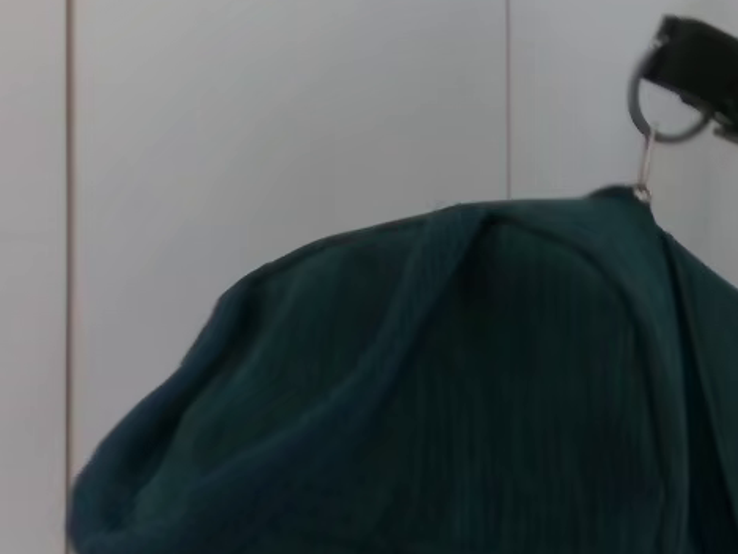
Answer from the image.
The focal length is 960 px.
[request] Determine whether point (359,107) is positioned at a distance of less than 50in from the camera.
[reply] Yep
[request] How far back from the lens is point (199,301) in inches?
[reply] 21.1
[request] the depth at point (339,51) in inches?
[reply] 24.0
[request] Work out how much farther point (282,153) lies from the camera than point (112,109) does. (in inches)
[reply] 3.1
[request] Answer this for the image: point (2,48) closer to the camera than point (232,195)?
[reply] Yep
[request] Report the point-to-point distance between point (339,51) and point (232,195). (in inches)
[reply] 5.1
